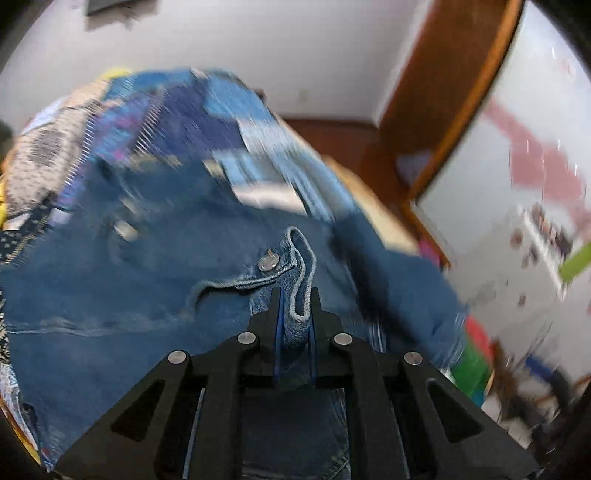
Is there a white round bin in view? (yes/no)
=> no
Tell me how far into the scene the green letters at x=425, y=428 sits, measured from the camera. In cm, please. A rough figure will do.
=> not in the image
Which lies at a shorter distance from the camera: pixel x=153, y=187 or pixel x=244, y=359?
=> pixel x=244, y=359
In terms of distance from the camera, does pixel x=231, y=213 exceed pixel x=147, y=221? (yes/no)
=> yes
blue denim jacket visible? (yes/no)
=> yes
